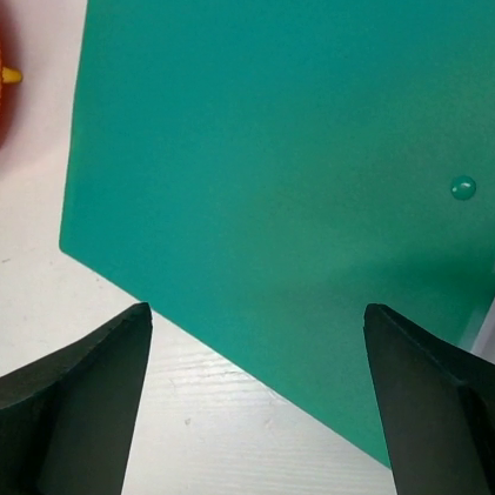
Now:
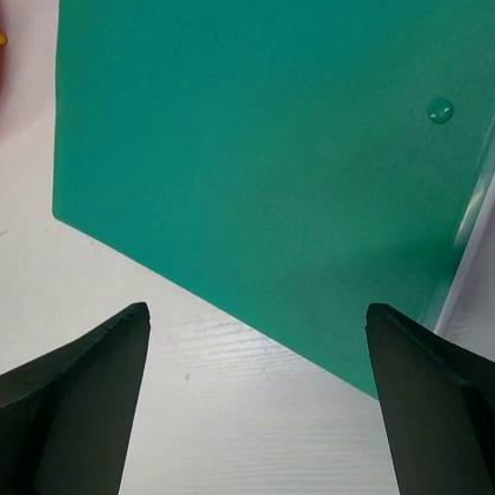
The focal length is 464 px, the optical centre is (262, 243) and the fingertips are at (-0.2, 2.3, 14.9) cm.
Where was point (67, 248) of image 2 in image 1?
[71, 282]
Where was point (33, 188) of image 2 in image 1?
[40, 220]
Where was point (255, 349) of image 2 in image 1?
[259, 400]
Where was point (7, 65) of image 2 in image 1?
[21, 101]
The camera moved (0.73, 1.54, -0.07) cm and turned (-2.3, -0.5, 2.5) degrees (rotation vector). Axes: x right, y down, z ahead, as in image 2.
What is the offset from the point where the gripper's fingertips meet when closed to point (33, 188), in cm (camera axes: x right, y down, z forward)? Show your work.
Match in image 1: (40, 220)
Lens distortion: small
Without the rotation = (40, 220) rotated by (2.3, 0.5, -2.5) degrees = (43, 211)
Parallax in y = 211 − 188 = 23 px
Pixels from centre = 211 − 243 = -32 px
Depth = (focal length × move down − pixels from centre × move ahead) ÷ parallax = (464 × 1.54 − (-32) × (-0.07)) ÷ 23 = (714.56 − 2.24) ÷ 23 = 712.32 ÷ 23 = 31.0 cm
Right of the camera = (x − centre x) × depth ÷ focal length = (33 − 262) × 31.0 ÷ 464 = -15.3 cm
Down from the camera = (y − centre y) × depth ÷ focal length = (188 − 243) × 31.0 ÷ 464 = -3.7 cm
Offset = (right, down, depth) − fingertips = (-15.3, -3.7, 31.0) − (-0.2, 2.3, 14.9) = (-15.1, -6.0, 16.1) cm
Between the fingers? no
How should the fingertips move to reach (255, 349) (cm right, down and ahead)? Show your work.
Match in image 1: (259, 400)
Lens distortion: small
Without the rotation = (259, 400) rotated by (2.3, 0.5, -2.5) degrees = (269, 379)
Parallax in y = 379 − 349 = 30 px
Pixels from centre = 379 − 243 = 136 px
Depth = (focal length × move down − pixels from centre × move ahead) ÷ parallax = (464 × 1.54 − 136 × (-0.07)) ÷ 30 = (714.56 − (-9.52)) ÷ 30 = 724.08 ÷ 30 = 24.1 cm
Right of the camera = (x − centre x) × depth ÷ focal length = (255 − 262) × 24.1 ÷ 464 = -0.4 cm
Down from the camera = (y − centre y) × depth ÷ focal length = (349 − 243) × 24.1 ÷ 464 = 5.5 cm
Offset = (right, down, depth) − fingertips = (-0.4, 5.5, 24.1) − (-0.2, 2.3, 14.9) = (-0.2, 3.2, 9.2) cm
Between the fingers? no
